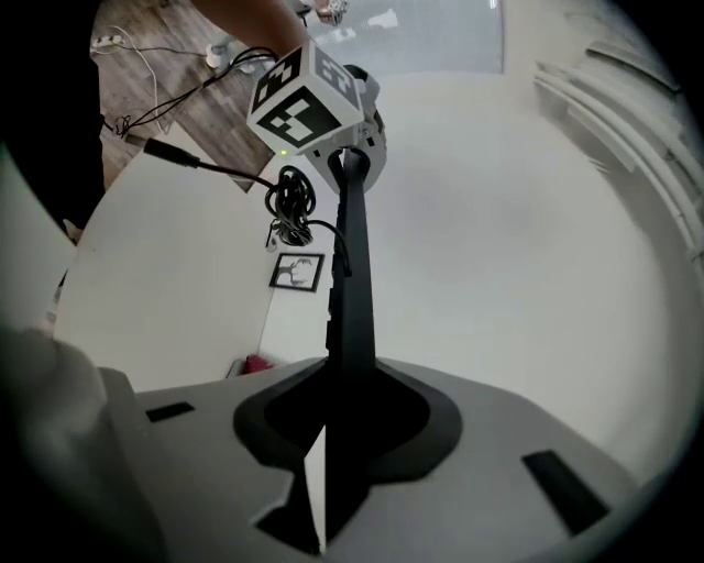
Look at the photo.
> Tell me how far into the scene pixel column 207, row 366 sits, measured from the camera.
Its depth is about 36.9 centimetres.
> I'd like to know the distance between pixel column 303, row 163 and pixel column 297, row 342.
Around 106.4 centimetres, point to point.
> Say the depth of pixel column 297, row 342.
Close to 54.3 centimetres.
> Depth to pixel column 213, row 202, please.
Looks like 39.0 centimetres.
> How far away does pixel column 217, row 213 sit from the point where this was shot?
It's 40.7 centimetres away.
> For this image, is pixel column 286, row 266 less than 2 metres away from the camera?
Yes.
